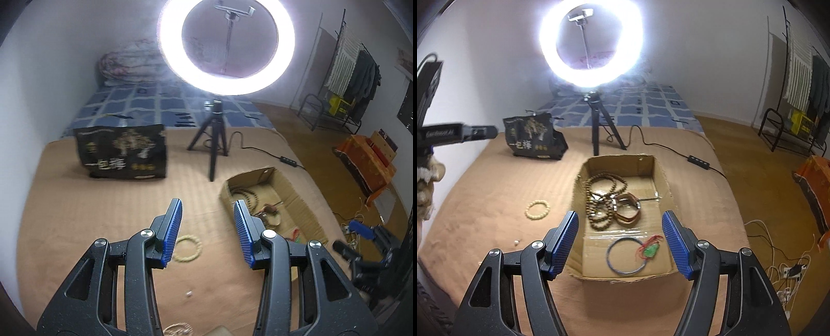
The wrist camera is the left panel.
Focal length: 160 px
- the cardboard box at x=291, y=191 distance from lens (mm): 362
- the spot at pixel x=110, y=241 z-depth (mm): 257
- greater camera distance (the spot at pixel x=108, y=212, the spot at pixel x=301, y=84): spot at pixel x=301, y=84
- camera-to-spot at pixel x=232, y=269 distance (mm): 264
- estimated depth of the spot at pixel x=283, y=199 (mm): 389
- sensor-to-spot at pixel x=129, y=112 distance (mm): 623
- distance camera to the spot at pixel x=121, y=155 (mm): 335
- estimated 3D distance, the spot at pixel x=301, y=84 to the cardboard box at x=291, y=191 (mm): 2024
